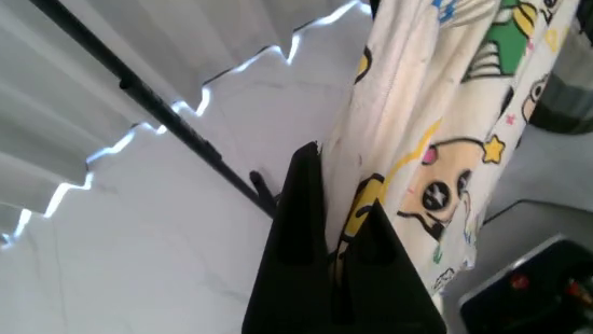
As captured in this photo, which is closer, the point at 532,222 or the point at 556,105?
the point at 532,222

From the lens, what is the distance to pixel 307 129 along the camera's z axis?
1.256 metres

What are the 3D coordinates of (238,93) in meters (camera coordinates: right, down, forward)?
(-0.231, -0.295, 1.396)

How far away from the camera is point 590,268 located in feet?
2.316

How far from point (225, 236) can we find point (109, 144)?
0.684 m

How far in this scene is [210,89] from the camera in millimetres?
1437

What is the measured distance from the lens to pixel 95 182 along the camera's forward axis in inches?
54.07

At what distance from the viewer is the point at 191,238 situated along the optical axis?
1.185 m

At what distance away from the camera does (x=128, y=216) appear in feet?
4.185

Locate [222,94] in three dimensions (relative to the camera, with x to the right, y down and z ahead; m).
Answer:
(-0.300, -0.295, 1.417)

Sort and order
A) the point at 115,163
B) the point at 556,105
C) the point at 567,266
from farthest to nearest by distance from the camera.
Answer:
the point at 115,163 > the point at 556,105 > the point at 567,266

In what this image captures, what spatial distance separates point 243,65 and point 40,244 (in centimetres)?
105.1

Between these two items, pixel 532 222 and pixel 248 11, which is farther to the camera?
pixel 248 11

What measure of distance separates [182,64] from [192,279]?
78.6 centimetres

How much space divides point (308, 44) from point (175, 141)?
2.166 ft

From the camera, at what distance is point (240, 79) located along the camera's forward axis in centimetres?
142.6

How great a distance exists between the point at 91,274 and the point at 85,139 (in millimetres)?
525

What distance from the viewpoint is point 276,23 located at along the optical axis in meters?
1.318

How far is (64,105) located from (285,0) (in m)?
0.884

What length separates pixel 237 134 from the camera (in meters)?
1.323

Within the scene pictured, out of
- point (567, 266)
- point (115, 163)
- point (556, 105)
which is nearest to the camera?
point (567, 266)

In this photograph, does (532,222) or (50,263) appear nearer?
(532,222)

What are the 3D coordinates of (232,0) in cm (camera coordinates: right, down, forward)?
(-22.3, -58.0, 120.7)
